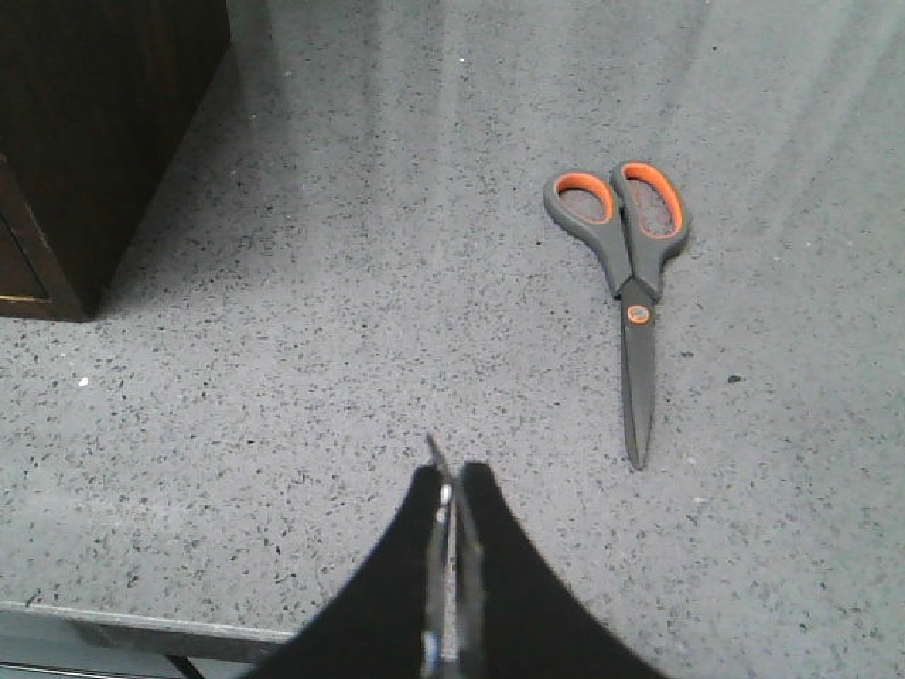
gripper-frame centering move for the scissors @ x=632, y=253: Right by 10 centimetres, down by 2 centimetres.
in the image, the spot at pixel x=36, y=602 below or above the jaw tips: Below.
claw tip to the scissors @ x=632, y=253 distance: 27 centimetres.
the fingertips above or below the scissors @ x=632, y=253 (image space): Below.
